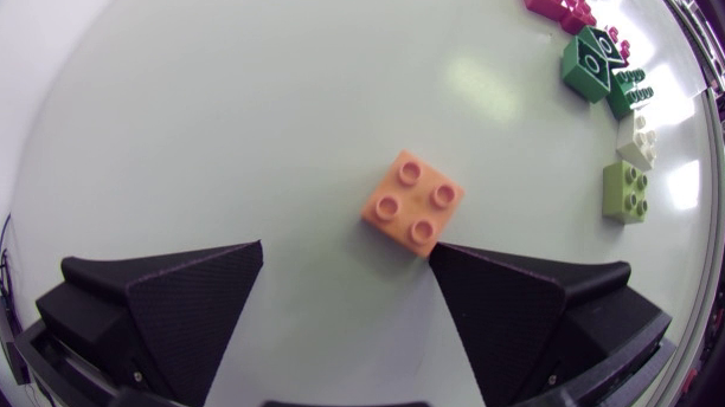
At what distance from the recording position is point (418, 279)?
117 millimetres

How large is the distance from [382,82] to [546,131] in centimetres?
9.8

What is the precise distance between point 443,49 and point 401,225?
0.347 feet

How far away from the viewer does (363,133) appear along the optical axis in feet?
0.412

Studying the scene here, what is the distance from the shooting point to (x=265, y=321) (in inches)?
4.56

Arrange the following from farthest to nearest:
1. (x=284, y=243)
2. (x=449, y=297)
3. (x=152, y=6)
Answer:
1. (x=152, y=6)
2. (x=284, y=243)
3. (x=449, y=297)

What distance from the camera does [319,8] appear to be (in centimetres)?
13.7

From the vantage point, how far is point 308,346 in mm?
114

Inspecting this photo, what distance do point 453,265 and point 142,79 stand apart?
235mm

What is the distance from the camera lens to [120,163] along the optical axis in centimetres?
12.9

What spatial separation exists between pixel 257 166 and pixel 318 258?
54mm

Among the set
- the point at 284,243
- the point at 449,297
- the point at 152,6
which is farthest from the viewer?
the point at 152,6

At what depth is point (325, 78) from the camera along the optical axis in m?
0.130

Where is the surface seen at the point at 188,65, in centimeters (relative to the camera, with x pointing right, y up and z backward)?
(-11.6, 9.1, -13.6)

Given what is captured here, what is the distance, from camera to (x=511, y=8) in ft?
0.443

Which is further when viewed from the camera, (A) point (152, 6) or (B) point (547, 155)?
(A) point (152, 6)

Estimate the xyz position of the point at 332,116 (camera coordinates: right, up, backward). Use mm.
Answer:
(-15, 43, -127)

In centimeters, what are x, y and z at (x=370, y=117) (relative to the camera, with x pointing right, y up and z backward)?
(0.4, 4.2, -12.6)

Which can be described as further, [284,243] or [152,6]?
[152,6]

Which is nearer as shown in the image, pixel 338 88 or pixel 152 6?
pixel 338 88

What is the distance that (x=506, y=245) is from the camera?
117 millimetres

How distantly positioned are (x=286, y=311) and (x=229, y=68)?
5.57 inches

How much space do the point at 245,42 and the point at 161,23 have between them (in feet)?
0.379
